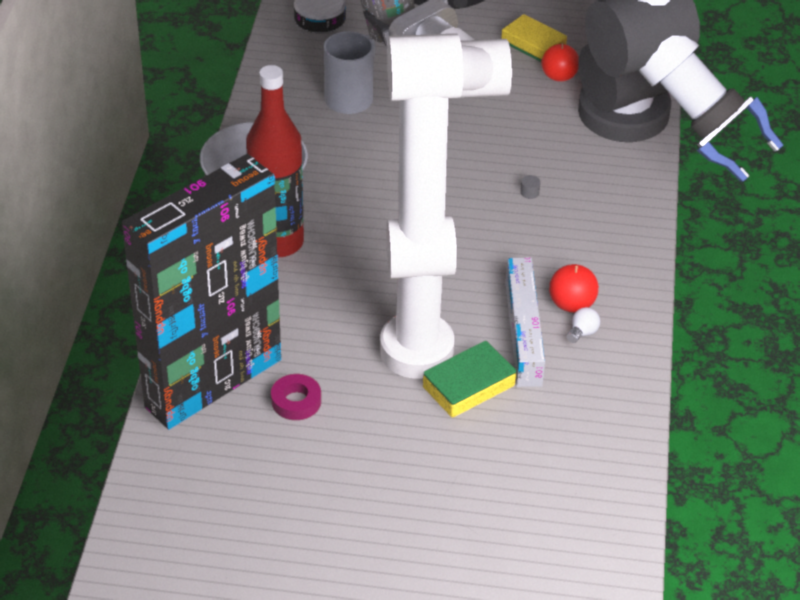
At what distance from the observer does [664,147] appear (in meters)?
2.723

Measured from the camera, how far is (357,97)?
2.746m

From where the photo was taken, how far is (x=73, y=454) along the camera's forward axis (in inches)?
122.98

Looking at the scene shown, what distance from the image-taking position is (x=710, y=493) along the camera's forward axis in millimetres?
3090

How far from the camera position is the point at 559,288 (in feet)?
7.975

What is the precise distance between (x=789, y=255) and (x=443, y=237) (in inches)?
57.98

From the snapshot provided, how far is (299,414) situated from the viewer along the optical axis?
2309 mm

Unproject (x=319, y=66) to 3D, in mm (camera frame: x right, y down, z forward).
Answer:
(-129, -373, 2849)

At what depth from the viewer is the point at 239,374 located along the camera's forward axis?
2.342 metres

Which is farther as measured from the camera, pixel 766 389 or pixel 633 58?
pixel 766 389

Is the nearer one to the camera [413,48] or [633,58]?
[413,48]

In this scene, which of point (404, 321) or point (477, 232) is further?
point (477, 232)

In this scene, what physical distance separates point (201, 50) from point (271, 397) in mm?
1789

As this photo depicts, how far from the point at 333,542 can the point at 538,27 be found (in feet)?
3.514

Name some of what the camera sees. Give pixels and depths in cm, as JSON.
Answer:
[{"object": "sponge", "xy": [469, 378], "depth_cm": 233.4}, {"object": "bottle", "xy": [280, 158], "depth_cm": 240.5}]

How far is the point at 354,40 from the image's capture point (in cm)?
275.5

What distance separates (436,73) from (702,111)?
1.742 feet

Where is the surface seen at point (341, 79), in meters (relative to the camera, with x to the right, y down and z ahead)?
(-0.089, -0.336, 2.720)
